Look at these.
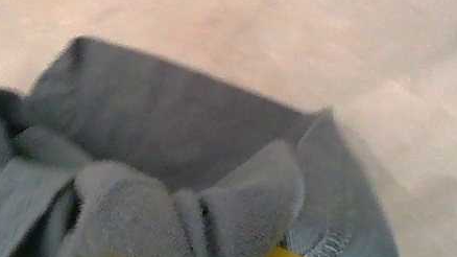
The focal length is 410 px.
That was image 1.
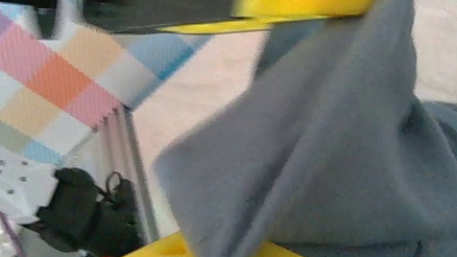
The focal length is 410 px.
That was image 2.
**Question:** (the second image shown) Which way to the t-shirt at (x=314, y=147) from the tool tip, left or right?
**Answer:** right

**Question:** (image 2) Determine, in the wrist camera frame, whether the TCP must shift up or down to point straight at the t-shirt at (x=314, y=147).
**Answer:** up

